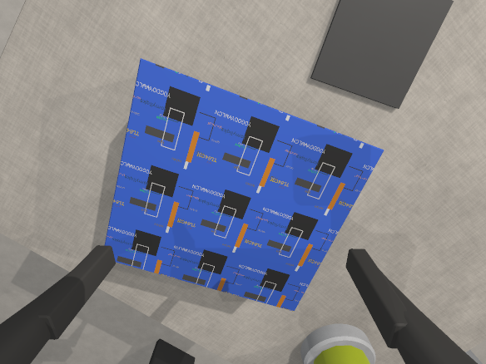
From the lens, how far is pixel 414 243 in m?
0.27

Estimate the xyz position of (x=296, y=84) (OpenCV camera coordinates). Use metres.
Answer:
(0.047, -0.084, 0.213)

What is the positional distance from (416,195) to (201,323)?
287mm

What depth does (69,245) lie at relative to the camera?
26.7 centimetres

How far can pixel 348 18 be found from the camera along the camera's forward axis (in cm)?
19.3

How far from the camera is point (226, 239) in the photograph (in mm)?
189

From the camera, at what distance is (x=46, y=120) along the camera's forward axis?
22.3 centimetres

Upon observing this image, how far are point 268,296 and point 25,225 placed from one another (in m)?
0.26

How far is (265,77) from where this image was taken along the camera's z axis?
0.693 ft

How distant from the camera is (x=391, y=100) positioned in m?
0.21

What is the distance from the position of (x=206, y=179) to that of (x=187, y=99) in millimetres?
54

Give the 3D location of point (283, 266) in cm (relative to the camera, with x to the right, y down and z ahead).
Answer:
(3.3, 6.9, 19.7)

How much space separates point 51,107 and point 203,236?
0.595 feet

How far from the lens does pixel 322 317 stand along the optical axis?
0.989ft

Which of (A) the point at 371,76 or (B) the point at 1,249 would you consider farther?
(B) the point at 1,249

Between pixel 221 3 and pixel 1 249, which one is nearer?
pixel 221 3

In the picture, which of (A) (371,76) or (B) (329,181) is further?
(A) (371,76)
